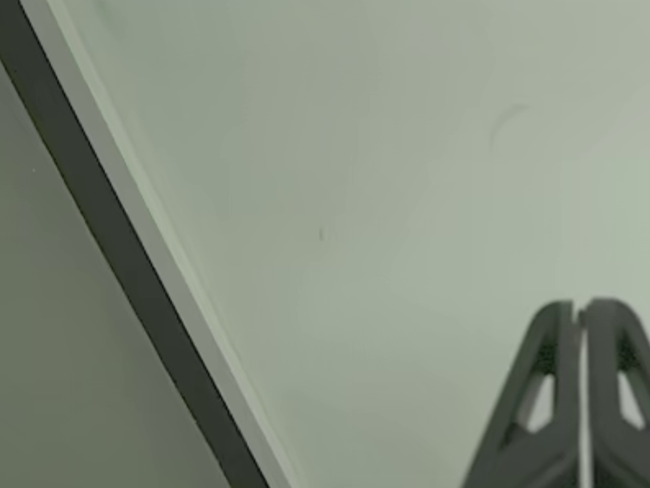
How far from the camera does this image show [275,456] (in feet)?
2.694

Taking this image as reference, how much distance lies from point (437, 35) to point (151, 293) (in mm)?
360

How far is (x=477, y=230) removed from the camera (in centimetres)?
63.7

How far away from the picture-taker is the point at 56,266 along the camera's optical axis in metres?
0.720

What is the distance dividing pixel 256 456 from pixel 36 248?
27.8 cm

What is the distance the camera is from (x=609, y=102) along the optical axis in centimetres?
55.0

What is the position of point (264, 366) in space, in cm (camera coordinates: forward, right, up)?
(78.2, -5.1, -11.3)

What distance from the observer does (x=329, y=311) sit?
2.382 ft

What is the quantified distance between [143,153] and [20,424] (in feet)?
0.739

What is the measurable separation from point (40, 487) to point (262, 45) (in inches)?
14.51

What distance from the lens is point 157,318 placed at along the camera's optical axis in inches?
31.04

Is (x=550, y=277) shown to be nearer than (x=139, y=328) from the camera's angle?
Yes

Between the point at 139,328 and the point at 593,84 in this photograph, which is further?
the point at 139,328

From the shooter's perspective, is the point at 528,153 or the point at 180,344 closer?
the point at 528,153

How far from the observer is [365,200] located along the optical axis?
66.1 cm

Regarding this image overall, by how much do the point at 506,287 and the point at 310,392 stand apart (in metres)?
0.226

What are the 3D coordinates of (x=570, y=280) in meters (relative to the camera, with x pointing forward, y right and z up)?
(0.626, 0.195, -0.029)

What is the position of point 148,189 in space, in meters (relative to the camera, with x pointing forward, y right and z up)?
(0.725, -0.138, 0.045)

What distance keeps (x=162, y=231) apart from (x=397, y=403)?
25.1cm

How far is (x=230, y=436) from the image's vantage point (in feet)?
2.732

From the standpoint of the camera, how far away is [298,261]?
0.711m
